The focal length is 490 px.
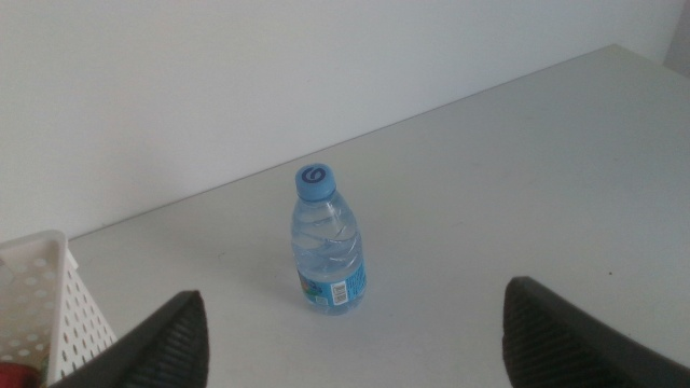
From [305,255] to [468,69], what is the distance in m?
0.416

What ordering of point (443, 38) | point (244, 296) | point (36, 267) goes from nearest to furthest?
point (36, 267), point (244, 296), point (443, 38)

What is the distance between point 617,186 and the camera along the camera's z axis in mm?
570

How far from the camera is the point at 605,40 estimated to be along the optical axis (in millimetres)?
794

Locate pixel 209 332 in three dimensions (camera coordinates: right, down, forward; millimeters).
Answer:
(-141, 136, 489)

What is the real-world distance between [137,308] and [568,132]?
1.870ft

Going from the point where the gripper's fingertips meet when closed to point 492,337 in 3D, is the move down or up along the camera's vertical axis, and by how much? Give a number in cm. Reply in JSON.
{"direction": "down", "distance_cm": 10.1}

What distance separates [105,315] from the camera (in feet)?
1.704

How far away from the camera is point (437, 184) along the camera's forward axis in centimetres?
60.6

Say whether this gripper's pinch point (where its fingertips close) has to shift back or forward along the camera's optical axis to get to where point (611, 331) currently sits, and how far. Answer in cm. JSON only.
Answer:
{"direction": "back", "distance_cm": 2.9}

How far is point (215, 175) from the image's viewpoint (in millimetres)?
632

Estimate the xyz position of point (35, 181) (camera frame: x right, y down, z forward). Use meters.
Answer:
(-0.348, -0.017, 0.541)

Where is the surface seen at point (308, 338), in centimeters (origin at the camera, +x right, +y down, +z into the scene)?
(-4.0, 13.7, 46.9)

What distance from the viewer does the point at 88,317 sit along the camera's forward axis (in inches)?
16.41

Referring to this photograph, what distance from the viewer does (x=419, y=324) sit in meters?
0.467

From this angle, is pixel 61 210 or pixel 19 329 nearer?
pixel 19 329

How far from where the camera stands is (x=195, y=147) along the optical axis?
1.952 ft

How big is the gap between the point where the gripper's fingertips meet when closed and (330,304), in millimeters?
357

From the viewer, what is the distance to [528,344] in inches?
4.13

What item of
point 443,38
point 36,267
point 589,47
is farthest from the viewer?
point 589,47

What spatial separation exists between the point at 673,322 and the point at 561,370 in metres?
0.432

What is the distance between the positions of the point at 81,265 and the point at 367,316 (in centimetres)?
34.9

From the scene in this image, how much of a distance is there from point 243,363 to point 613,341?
42.3 cm

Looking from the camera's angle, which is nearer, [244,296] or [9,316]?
[9,316]

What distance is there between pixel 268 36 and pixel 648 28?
66.2cm

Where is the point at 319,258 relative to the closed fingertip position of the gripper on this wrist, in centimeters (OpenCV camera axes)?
(-3.1, 2.5, 30.4)

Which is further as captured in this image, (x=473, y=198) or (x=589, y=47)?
(x=589, y=47)
